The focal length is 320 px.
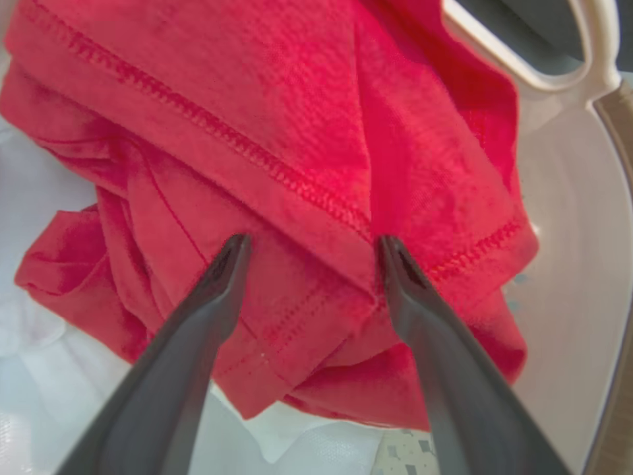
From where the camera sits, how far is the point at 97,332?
13.6cm

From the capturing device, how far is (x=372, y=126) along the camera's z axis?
10.3 cm

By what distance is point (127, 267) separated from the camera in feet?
0.411

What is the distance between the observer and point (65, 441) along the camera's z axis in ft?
0.440

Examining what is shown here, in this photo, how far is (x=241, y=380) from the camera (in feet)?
0.375

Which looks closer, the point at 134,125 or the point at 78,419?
the point at 134,125

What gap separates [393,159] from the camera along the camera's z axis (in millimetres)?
104

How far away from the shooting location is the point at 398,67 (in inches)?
3.94

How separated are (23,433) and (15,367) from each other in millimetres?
28

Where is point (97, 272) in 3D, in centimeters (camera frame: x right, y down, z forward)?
(-9.2, 1.5, 13.2)

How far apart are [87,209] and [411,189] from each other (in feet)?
0.446

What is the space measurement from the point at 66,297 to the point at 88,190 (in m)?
0.047

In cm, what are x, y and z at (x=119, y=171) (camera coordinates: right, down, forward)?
(-7.1, -2.4, 11.2)

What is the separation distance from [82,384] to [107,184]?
0.095 meters

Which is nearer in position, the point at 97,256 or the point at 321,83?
the point at 321,83

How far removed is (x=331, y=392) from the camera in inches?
4.79

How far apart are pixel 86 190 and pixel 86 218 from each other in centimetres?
1.4

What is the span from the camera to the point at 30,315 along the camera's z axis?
0.130 metres

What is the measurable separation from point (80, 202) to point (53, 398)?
87 millimetres

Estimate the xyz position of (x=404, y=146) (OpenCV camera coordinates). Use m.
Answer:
(0.028, -0.029, 0.102)

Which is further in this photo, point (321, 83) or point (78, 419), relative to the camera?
point (78, 419)
